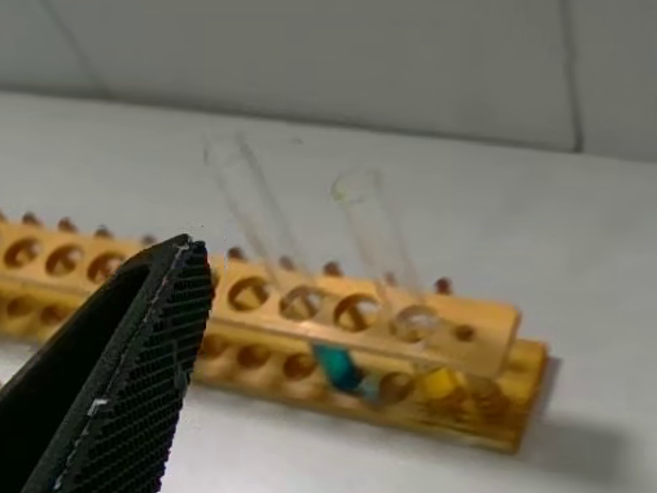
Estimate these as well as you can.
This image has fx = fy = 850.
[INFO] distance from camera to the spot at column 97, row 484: 9.1 centimeters
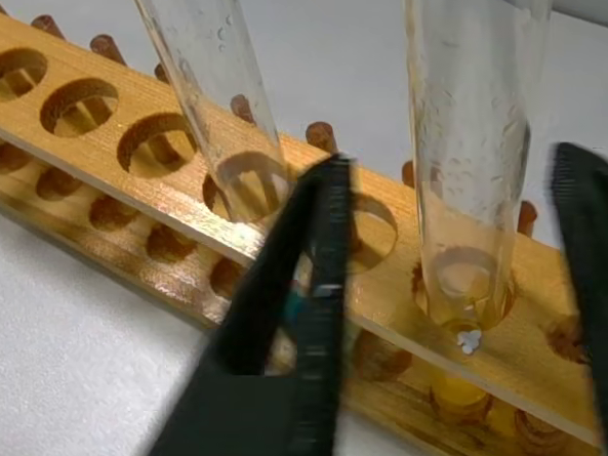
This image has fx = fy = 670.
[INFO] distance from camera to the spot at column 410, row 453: 20.9 centimeters
